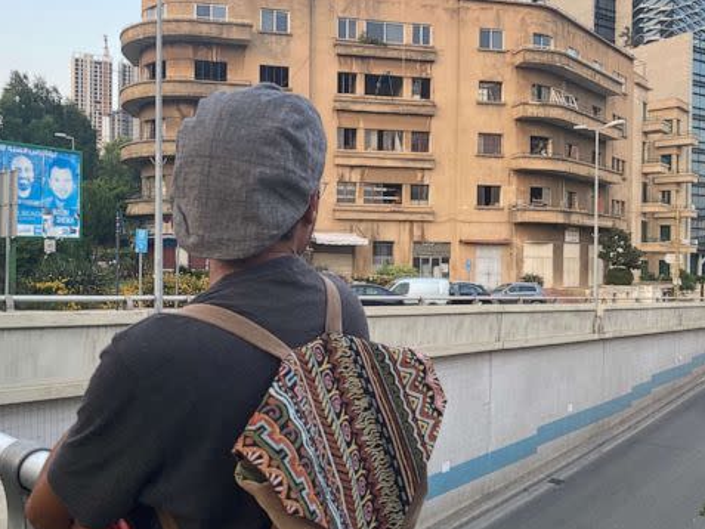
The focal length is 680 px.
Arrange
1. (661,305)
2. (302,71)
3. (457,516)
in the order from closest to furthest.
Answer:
(457,516)
(661,305)
(302,71)

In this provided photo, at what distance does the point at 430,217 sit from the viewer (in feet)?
135

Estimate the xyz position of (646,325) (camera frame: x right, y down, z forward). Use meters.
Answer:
(13.21, 2.76, 30.89)

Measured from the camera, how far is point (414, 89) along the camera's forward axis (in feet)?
136

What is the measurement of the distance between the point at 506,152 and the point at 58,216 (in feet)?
105

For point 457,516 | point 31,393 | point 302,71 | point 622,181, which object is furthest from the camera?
point 622,181

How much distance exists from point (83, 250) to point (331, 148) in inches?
694

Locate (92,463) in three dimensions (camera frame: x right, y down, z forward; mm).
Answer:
(-424, 324, 1086)

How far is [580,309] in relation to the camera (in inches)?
996

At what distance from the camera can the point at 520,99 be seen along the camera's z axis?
42440mm

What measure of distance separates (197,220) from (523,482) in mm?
22703

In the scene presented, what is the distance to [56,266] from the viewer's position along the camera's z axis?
1803 centimetres

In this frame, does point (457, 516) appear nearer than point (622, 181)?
Yes

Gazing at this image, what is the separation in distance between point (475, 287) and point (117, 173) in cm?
4074

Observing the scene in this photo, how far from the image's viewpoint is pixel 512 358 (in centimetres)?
2135

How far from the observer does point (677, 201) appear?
208 ft

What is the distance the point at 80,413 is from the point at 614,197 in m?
55.9

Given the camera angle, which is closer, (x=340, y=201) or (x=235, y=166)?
(x=235, y=166)

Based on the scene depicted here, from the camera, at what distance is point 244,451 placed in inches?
37.9

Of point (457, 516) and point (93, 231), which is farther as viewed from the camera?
point (93, 231)

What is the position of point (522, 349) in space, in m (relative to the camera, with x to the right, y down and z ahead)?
(5.44, 2.73, 21.88)

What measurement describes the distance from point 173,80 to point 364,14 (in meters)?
12.3

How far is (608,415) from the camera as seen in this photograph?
27977mm
